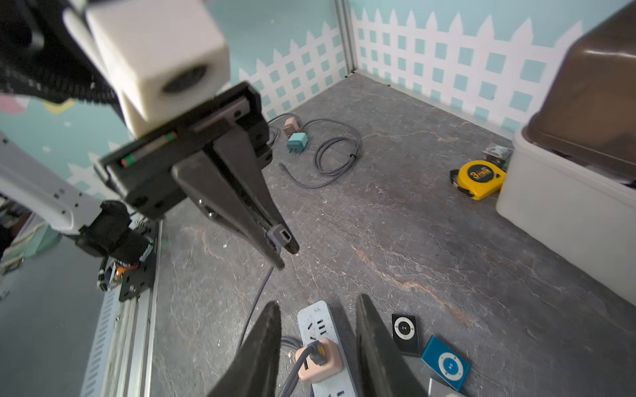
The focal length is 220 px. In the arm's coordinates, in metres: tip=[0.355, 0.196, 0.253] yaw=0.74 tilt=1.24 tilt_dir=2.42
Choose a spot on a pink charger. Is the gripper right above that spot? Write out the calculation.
Pink charger: at (332, 362)
Going straight down, the gripper lands at: (372, 382)
Error right in the image ≈ -0.030 m
Error up in the image ≈ 0.010 m
Image right, in the arm's axes = (cos(yaw), sin(yaw)) = (cos(0.74), sin(0.74)) = (0.738, 0.674)
Image up, in the arm's axes = (-sin(yaw), cos(yaw)) = (-0.674, 0.738)
Move = error right × image right + error up × image up = -0.030 × (0.738, 0.674) + 0.010 × (-0.674, 0.738) = (-0.029, -0.013) m
Target = tip + move = (0.355, 0.196) + (-0.029, -0.013) = (0.326, 0.183) m
Distance to move = √((-0.029)² + (-0.013)²) = 0.032 m
Lined up (within 0.02 m)? 0.032 ≥ 0.02, so no
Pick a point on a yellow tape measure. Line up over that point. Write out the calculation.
Yellow tape measure: at (480, 179)
Going straight down, the gripper lands at: (372, 382)
Error right in the image ≈ 0.205 m
Error up in the image ≈ 0.223 m
Image right, in the arm's axes = (cos(yaw), sin(yaw)) = (cos(0.74), sin(0.74)) = (0.738, 0.674)
Image up, in the arm's axes = (-sin(yaw), cos(yaw)) = (-0.674, 0.738)
Move = error right × image right + error up × image up = 0.205 × (0.738, 0.674) + 0.223 × (-0.674, 0.738) = (0.001, 0.303) m
Target = tip + move = (0.355, 0.196) + (0.001, 0.303) = (0.356, 0.499) m
Distance to move = √(0.001² + 0.303²) = 0.303 m
Lined up to begin with (within 0.02 m)? 0.303 ≥ 0.02, so no
